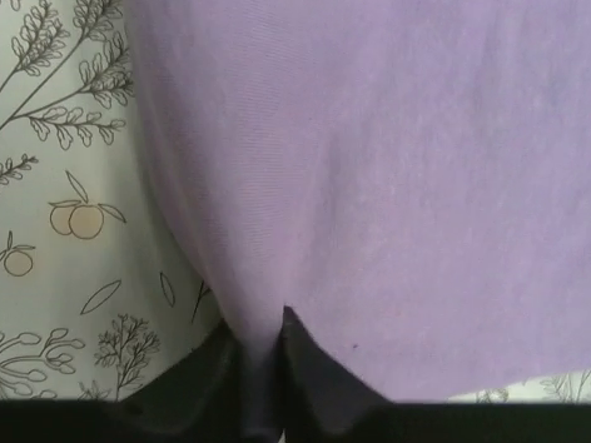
- closer to camera (the t-shirt at (x=426, y=135) vs the point at (x=83, y=202)): The point at (x=83, y=202)
- sensor-to-point at (x=157, y=299) distance: 13.9 cm
- the point at (x=170, y=80) distance to camera: 11.9 cm
- more distant: the point at (x=486, y=129) or the point at (x=128, y=178): The point at (x=486, y=129)
- depth of the point at (x=179, y=414): 6.8 cm
- measured depth of the point at (x=527, y=65): 16.3 cm
